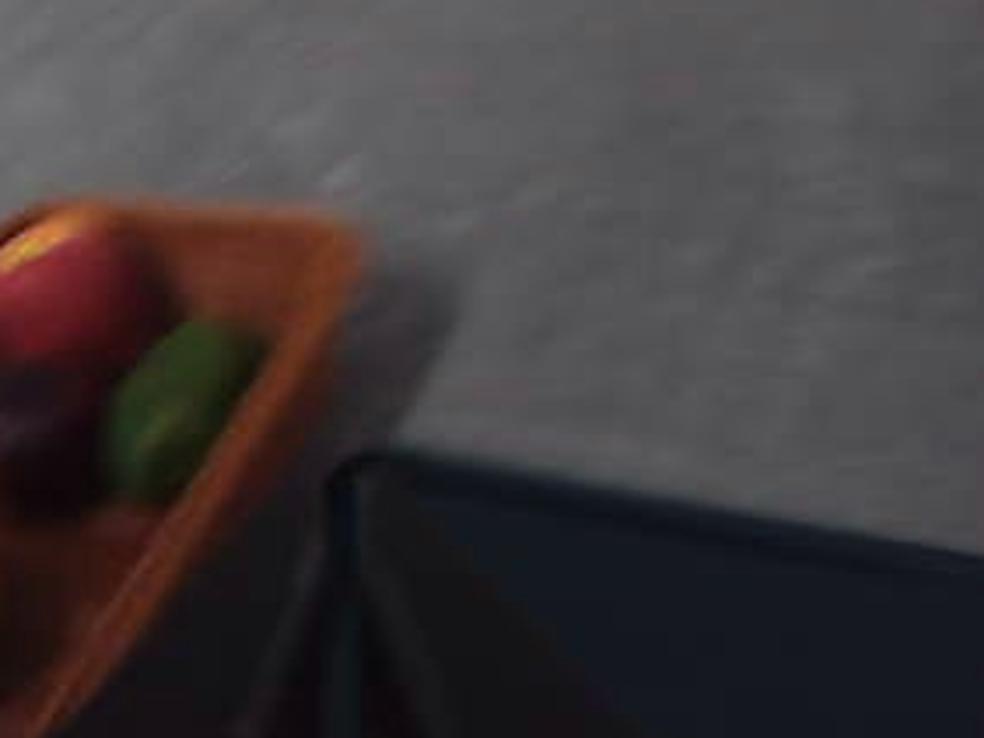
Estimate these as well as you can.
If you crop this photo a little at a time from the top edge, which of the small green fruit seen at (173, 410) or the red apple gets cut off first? the red apple
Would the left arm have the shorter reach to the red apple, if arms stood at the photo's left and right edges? yes
